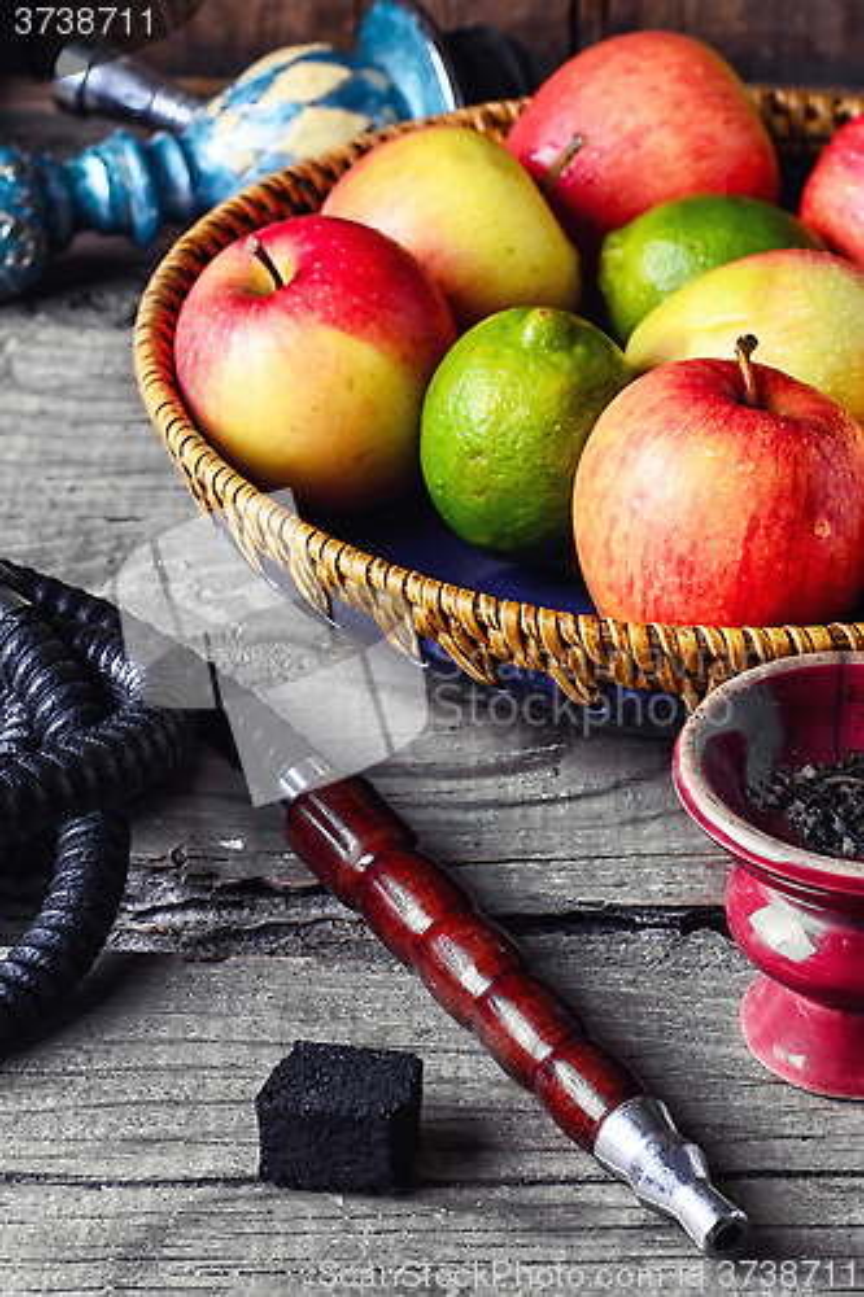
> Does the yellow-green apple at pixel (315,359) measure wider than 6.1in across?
no
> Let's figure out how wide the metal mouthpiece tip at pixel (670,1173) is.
Looks like 0.5in.
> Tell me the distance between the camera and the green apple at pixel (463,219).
Its depth is about 19.7in.
